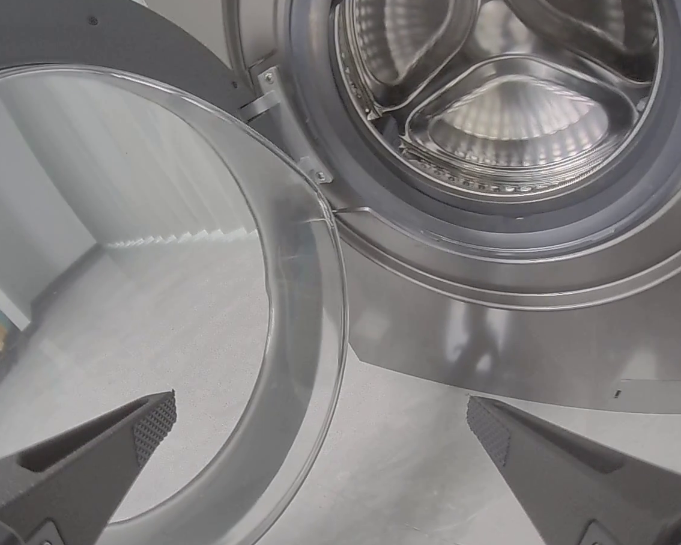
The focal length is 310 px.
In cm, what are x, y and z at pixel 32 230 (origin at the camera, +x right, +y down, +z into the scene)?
(-299.6, -34.4, 219.2)

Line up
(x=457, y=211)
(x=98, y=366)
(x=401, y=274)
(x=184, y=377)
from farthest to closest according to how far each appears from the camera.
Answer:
(x=98, y=366), (x=184, y=377), (x=401, y=274), (x=457, y=211)

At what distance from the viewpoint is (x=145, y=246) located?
213.3cm

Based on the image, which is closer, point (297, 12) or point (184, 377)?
point (297, 12)

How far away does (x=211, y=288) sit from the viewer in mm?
1174

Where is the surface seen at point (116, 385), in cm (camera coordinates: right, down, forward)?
(-77.7, 41.8, 91.8)

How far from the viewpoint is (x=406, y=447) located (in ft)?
1.56

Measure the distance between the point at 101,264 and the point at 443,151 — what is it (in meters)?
2.96

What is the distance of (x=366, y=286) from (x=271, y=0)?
34.5 cm

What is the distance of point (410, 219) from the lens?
309mm

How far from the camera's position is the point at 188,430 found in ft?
2.20

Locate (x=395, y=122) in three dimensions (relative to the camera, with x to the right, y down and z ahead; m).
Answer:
(0.101, -0.264, 0.514)

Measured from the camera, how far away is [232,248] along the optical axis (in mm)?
1382

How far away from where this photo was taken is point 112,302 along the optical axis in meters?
1.52

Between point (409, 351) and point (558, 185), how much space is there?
0.33m

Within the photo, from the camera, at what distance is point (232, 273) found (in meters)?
1.21

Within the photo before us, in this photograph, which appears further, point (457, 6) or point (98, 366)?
point (98, 366)

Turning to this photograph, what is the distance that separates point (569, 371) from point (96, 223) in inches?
129.69

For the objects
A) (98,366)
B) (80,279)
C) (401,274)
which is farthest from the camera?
(80,279)

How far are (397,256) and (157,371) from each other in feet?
3.00

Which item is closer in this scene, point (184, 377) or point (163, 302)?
point (184, 377)

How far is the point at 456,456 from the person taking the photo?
43.3 cm

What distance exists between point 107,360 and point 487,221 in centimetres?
140.0
